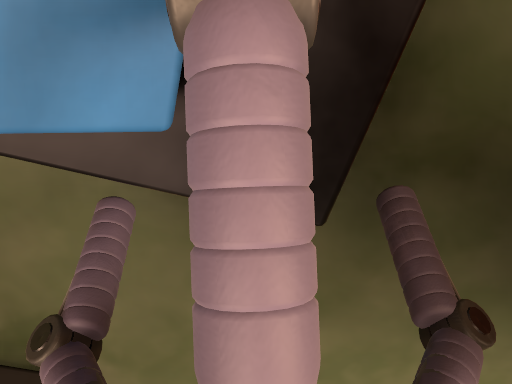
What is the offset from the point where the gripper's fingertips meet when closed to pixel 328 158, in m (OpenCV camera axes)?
(0.022, 0.007, -0.009)

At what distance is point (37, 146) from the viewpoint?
0.402 ft

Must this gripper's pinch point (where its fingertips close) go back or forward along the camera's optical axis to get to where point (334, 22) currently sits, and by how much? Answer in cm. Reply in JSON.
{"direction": "back", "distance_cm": 3.0}

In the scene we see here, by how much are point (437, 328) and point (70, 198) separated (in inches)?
5.90

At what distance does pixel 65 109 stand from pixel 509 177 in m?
0.165

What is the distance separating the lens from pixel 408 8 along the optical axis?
9.9cm

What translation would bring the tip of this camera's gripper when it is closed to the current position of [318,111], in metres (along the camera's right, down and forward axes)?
(0.018, -0.005, -0.017)

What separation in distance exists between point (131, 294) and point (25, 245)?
0.180ft

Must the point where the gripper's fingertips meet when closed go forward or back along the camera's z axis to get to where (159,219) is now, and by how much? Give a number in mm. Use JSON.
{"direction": "forward", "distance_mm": 55}

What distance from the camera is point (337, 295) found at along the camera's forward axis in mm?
211

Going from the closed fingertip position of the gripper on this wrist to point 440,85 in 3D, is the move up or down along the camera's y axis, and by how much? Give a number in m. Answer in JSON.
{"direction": "up", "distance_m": 0.021}

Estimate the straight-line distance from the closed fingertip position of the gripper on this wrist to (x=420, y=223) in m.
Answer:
0.061

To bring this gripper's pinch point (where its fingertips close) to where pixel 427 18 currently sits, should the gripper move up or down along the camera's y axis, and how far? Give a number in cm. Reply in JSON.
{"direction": "up", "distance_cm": 4.0}

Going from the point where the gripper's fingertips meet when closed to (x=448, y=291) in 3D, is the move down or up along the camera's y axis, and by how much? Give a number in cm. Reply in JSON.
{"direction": "down", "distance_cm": 4.5}

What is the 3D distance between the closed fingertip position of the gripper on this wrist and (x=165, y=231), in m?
0.079

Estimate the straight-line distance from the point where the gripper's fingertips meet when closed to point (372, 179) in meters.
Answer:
0.065

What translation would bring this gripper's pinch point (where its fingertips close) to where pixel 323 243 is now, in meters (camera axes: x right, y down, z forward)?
(0.032, 0.040, 0.061)

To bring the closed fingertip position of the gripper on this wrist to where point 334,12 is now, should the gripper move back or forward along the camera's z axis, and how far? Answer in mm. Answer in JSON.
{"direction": "back", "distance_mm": 32}

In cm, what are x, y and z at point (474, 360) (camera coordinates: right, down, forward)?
(5.5, 4.3, 10.7)

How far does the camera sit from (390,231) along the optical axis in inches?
5.48
